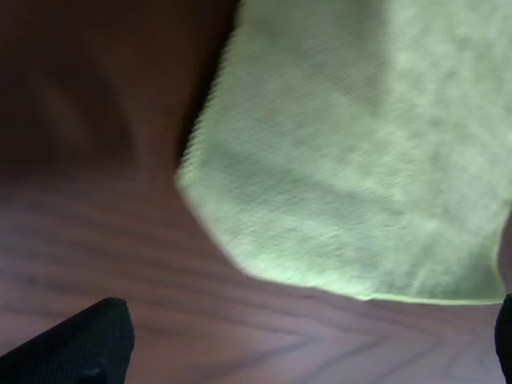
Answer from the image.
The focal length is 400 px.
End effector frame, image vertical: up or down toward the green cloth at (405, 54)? Up.
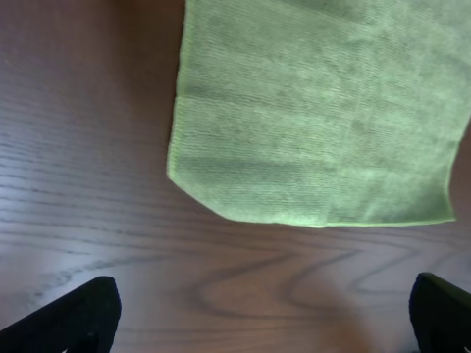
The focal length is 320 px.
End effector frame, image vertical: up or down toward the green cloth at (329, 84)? Up.
